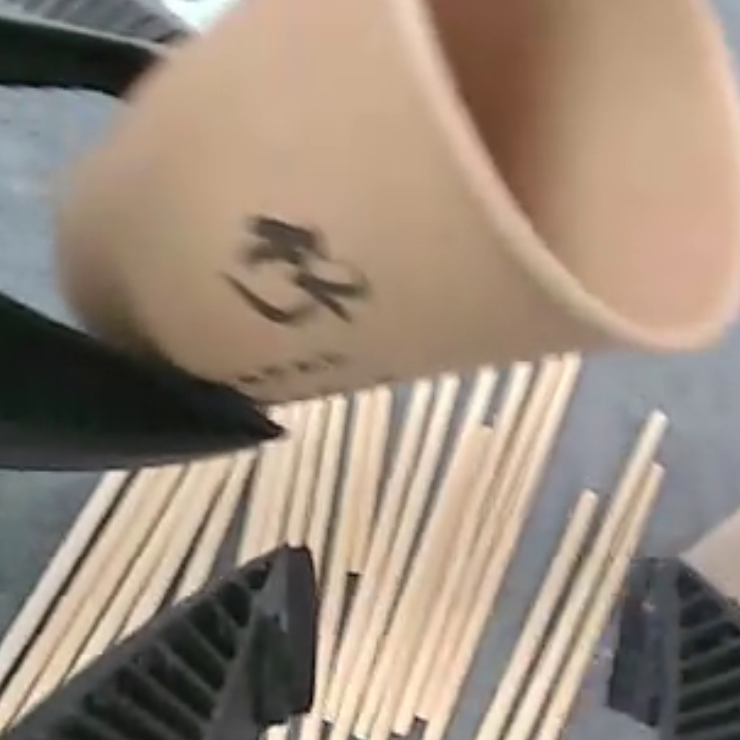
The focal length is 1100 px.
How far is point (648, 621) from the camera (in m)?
0.116
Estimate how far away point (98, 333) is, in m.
0.172
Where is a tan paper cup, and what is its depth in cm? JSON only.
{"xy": [455, 145], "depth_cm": 9.9}
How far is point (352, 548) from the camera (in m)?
0.347
